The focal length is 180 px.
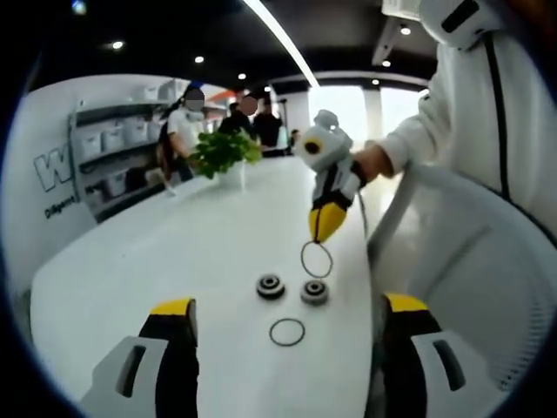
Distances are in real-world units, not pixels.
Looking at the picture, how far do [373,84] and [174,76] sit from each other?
4803 mm

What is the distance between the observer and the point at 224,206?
65.6 centimetres

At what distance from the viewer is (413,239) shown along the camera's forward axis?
9.37 inches

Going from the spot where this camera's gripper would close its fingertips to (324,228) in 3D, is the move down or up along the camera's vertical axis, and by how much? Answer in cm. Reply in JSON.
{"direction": "up", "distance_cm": 4.2}

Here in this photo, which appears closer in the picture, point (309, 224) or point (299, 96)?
point (309, 224)

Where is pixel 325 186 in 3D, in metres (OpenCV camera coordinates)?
(0.061, -0.040, 0.263)

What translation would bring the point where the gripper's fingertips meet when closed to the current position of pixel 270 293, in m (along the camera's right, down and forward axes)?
(-0.024, 0.055, 0.130)

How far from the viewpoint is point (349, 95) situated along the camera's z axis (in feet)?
13.459

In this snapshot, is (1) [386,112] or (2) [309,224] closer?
(2) [309,224]

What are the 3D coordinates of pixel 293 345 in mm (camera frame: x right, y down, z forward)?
(11, 156, 180)

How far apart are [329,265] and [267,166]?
1259 millimetres

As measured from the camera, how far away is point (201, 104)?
1.495 metres

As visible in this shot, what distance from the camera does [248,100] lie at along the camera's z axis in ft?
6.686

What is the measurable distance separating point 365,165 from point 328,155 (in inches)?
3.11

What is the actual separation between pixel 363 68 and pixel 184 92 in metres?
4.050

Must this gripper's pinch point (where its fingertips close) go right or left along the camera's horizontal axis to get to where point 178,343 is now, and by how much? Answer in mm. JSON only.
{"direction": "left", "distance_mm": 51}

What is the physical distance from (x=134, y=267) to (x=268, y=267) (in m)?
0.332

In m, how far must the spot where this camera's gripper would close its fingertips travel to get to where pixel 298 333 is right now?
0.122

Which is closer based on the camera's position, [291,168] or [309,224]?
[309,224]

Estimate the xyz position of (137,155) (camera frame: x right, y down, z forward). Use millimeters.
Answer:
(-2046, -819, 1891)

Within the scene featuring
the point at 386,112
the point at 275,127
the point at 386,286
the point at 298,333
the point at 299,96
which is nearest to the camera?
the point at 298,333

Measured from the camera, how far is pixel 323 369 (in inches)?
5.68

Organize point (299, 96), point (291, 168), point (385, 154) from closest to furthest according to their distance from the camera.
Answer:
point (385, 154) → point (291, 168) → point (299, 96)

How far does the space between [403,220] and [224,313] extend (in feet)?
1.095

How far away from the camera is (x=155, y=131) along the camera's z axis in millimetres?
1752

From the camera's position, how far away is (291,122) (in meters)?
4.872

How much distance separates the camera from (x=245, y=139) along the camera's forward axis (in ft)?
2.743
